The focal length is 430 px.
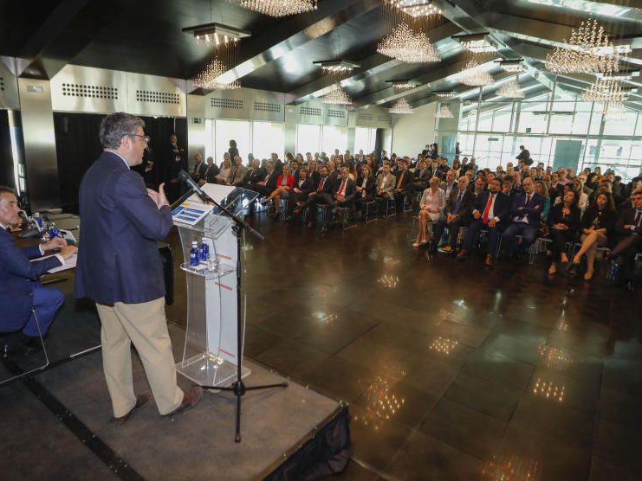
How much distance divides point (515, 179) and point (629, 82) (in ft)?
21.7

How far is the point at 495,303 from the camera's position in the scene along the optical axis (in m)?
4.93

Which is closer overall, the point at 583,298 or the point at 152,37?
the point at 583,298

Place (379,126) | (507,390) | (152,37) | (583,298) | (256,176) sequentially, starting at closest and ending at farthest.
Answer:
(507,390), (583,298), (152,37), (256,176), (379,126)

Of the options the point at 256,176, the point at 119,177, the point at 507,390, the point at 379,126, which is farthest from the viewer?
the point at 379,126

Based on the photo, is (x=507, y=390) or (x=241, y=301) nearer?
(x=241, y=301)

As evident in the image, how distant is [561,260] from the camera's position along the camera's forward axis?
631cm

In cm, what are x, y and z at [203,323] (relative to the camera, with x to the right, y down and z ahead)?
(-85, 60, 305)

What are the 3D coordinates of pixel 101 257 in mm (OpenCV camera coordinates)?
(-1088, 84, 2070)

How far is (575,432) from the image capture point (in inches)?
108

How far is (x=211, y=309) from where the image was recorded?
2.95 m

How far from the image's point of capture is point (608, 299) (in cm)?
523

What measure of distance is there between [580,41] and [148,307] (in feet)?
23.5

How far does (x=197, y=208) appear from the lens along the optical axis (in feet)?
8.67

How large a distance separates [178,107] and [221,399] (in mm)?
9912

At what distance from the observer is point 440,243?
24.7ft

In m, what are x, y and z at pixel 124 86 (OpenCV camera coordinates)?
(-4.60, -3.59, 9.77)

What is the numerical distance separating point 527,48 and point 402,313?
36.0ft

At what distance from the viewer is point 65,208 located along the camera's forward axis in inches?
372

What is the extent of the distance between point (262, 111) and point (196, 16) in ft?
20.8

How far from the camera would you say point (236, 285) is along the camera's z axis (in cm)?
267

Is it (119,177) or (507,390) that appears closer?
(119,177)

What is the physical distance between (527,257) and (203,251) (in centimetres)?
576
